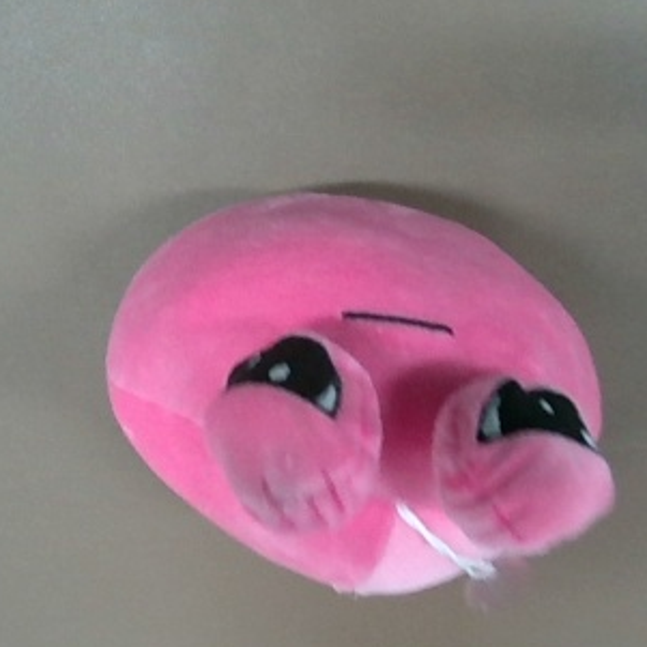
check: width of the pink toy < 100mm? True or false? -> false
